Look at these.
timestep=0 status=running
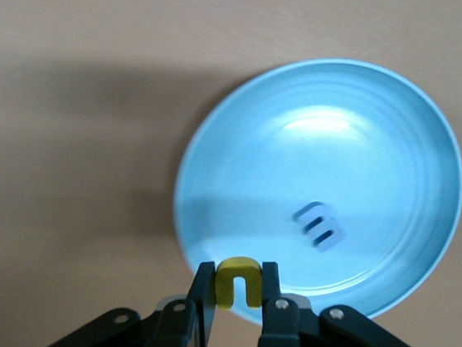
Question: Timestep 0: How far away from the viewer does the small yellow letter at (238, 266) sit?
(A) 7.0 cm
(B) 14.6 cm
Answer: (B) 14.6 cm

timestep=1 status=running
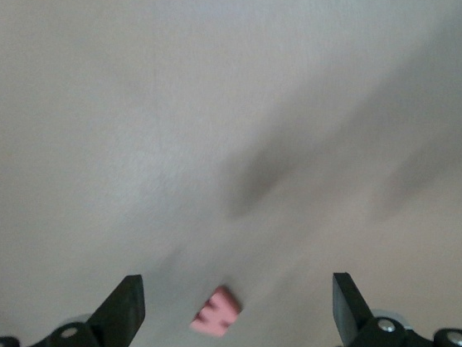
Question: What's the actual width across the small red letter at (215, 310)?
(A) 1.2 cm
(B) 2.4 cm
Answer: (B) 2.4 cm

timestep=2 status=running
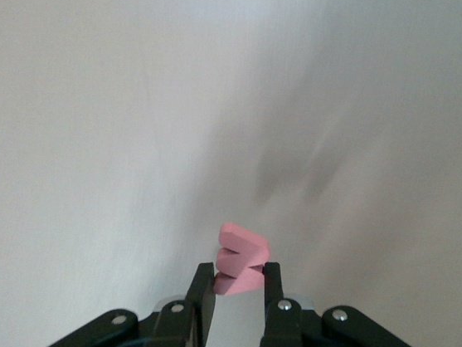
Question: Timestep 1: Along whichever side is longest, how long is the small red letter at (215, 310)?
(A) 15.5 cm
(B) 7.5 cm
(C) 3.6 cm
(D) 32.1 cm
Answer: (C) 3.6 cm

